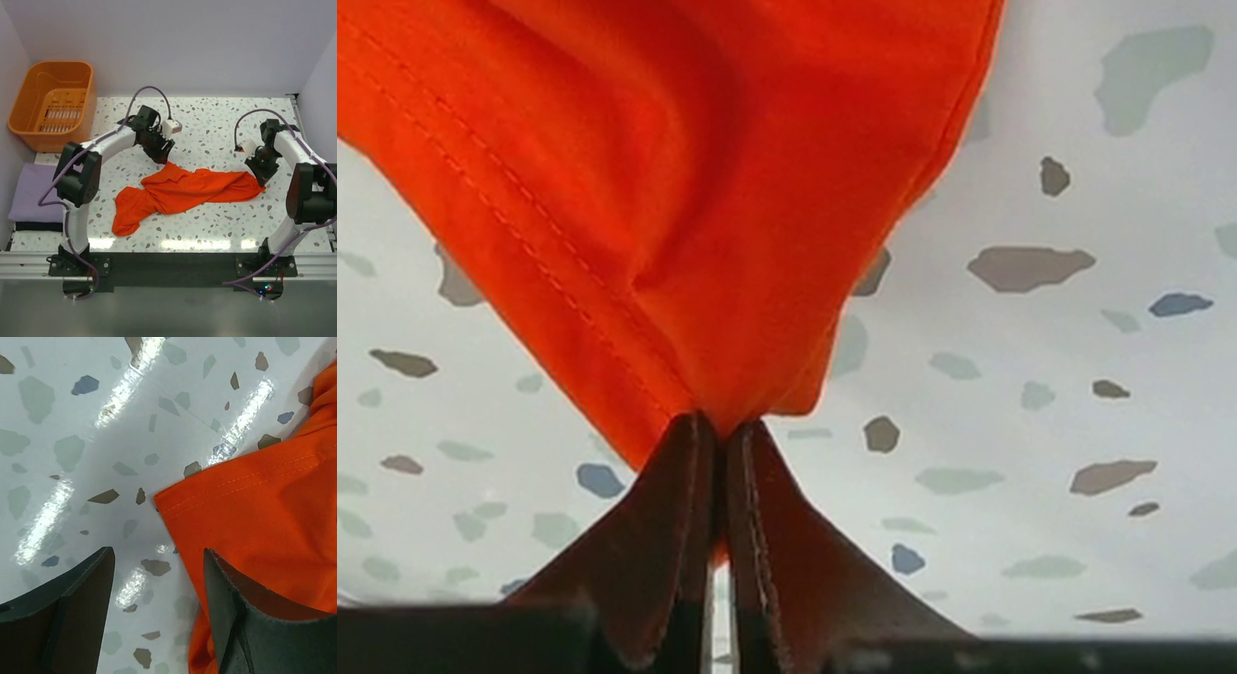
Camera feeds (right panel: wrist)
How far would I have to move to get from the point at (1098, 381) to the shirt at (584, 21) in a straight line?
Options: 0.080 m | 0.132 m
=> 0.132 m
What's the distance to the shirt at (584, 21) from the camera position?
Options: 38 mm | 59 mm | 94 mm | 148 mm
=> 148 mm
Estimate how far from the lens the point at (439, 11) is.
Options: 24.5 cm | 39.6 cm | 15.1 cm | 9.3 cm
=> 15.1 cm
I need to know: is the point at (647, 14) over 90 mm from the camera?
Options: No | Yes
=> Yes
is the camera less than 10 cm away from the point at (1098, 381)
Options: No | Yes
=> No
